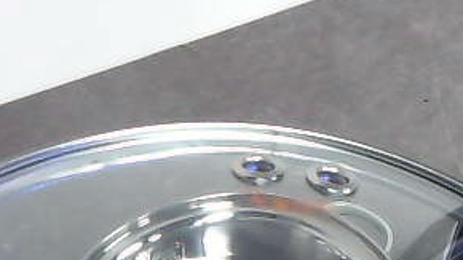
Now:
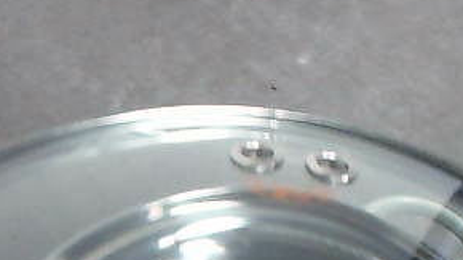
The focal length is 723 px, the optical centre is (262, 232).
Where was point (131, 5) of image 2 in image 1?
[183, 116]
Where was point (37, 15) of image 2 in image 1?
[118, 121]
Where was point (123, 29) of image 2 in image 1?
hidden
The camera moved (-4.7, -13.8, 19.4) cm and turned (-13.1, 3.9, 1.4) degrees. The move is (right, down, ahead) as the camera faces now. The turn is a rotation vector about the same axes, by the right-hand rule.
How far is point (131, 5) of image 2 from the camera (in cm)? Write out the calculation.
In image 1: (183, 116)
Lens distortion: small
Corrected for the turn = (183, 116) rotated by (13.1, -3.9, -1.4) degrees = (120, -63)
Shift in y = -63 - 5 = -68 px
Pixels from centre = -63 - 232 = -295 px
Depth = (focal length * move down - pixels from centre * move ahead) / shift = (723 * (-13.8) - (-295) * 19.4) / (-68) = (-9977.4 - (-5723)) / (-68) = -4254.4 / (-68) = 62.6 cm
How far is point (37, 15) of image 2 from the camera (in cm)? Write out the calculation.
In image 1: (118, 121)
Lens distortion: small
Corrected for the turn = (118, 121) rotated by (13.1, -3.9, -1.4) degrees = (50, -57)
Shift in y = -57 - 15 = -72 px
Pixels from centre = -57 - 232 = -289 px
Depth = (focal length * move down - pixels from centre * move ahead) / shift = (723 * (-13.8) - (-289) * 19.4) / (-72) = (-9977.4 - (-5606.6)) / (-72) = -4370.8 / (-72) = 60.7 cm
